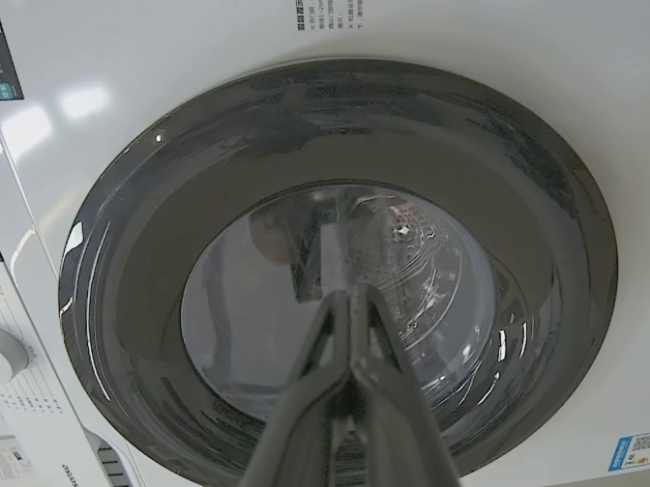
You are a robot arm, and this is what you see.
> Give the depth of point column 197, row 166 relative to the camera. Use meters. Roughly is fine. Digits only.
0.28
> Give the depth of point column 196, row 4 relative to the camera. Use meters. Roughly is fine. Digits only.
0.26
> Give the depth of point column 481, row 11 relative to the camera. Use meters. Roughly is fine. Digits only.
0.26
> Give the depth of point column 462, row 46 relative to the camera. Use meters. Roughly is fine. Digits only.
0.27
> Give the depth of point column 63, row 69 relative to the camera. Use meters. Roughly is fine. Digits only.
0.27
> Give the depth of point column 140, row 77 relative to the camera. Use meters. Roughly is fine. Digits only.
0.28
